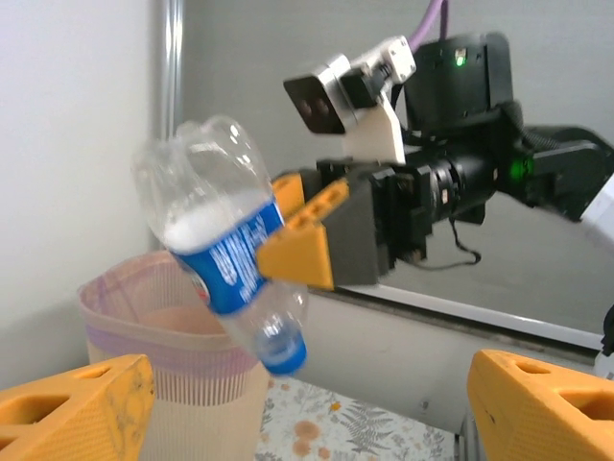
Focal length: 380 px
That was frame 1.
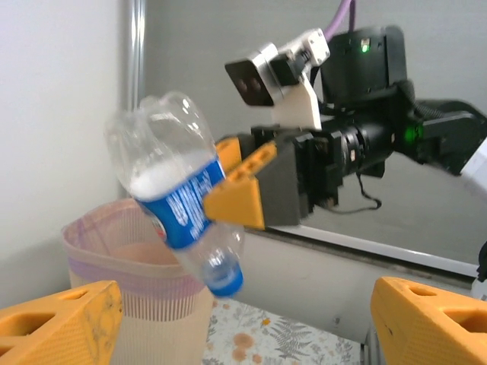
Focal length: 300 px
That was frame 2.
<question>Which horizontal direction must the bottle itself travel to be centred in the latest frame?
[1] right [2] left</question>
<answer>[1]</answer>
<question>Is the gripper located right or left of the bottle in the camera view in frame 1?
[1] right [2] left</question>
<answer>[1]</answer>
